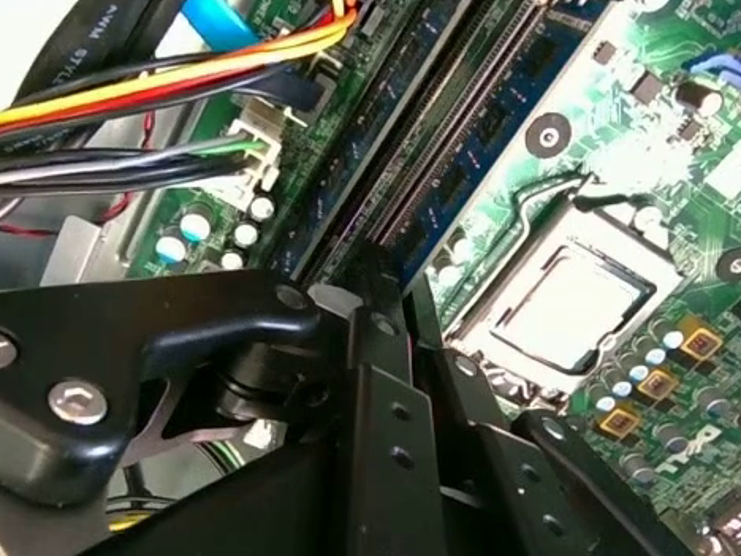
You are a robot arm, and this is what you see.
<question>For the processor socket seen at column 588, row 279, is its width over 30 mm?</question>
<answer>Yes.</answer>
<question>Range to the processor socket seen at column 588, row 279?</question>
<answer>18.1 cm.</answer>
